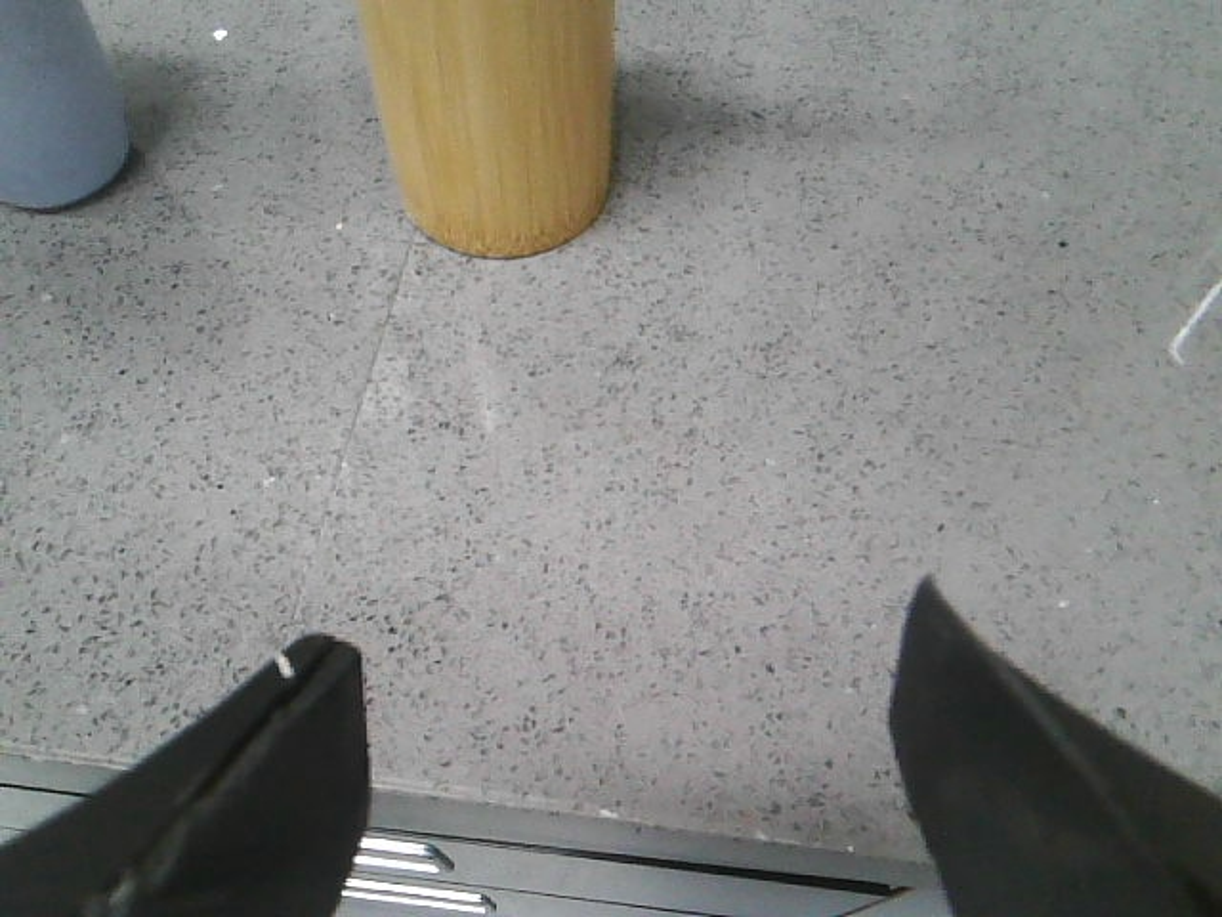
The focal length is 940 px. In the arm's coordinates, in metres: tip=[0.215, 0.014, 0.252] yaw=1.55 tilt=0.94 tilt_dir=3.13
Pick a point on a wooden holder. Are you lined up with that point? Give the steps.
Wooden holder: pixel (489, 86)
Where the gripper would land, going straight down: (637, 881)
Offset right in the picture ≈ -0.037 m
Offset up in the picture ≈ 0.202 m
Picture right, in the arm's axes = (cos(yaw), sin(yaw)) = (cos(1.55), sin(1.55)) = (0.021, 1.000)
Picture up, in the arm's axes = (-sin(yaw), cos(yaw)) = (-1.000, 0.021)
Move = offset right × picture right + offset up × picture up = -0.037 × (0.021, 1.000) + 0.202 × (-1.000, 0.021) = (-0.203, -0.033) m
New position = tip + move = (0.215, 0.014) + (-0.203, -0.033) = (0.012, -0.019) m
Length of the move = √((-0.203)² + (-0.033)²) = 0.206 m
Lined up (within 0.02 m)? 0.206 ≥ 0.02, so no
